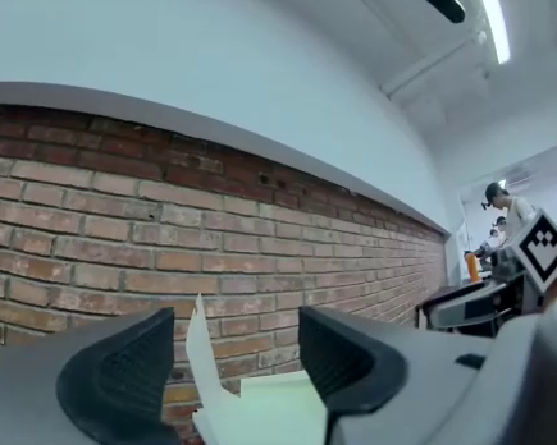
The depth of the spot at pixel column 284, row 163 is 26.5 inches.
The z-distance from the camera to the spot at pixel column 158, row 56 is 14.3 inches.
Measured in 3D, the distance from the spot at pixel column 193, row 290 to the spot at pixel column 363, row 212 is 36.7 inches.
Seen from the camera, the spot at pixel column 414, row 193 lies at a depth of 53.6 inches.
Along the camera's viewing axis, the spot at pixel column 128, row 60 is 12.1 inches out.
The depth of the spot at pixel column 193, row 290 is 17.6 inches.
